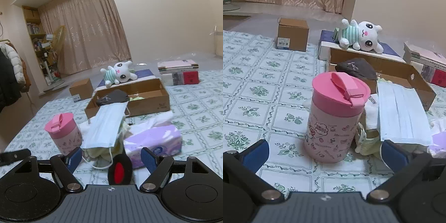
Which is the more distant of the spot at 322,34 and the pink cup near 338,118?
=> the spot at 322,34
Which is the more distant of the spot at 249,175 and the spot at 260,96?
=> the spot at 260,96
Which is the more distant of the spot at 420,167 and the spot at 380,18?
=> the spot at 380,18
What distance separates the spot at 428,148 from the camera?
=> approximately 301 mm
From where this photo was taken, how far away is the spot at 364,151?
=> approximately 332 mm
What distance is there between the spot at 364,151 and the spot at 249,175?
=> approximately 280 mm
